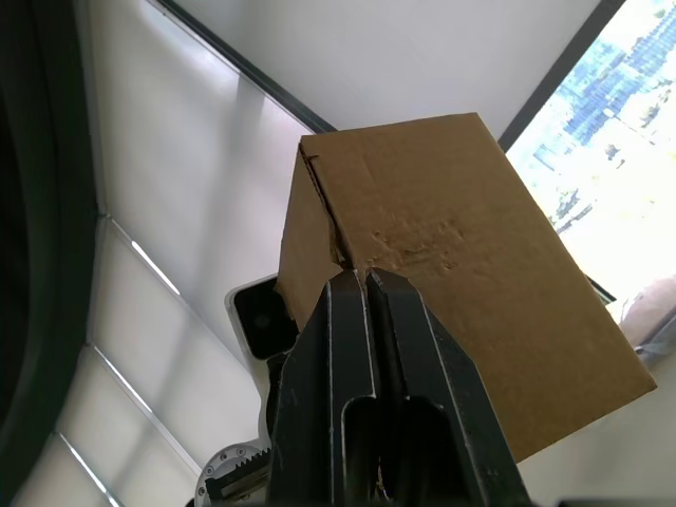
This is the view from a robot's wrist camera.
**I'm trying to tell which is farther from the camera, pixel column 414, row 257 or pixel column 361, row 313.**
pixel column 414, row 257

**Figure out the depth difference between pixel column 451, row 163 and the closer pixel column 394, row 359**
0.068 m

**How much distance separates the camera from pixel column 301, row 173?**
0.126 m

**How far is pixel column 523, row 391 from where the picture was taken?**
0.105 m

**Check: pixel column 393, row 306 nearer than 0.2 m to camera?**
yes

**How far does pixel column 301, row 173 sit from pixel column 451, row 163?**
0.050 m

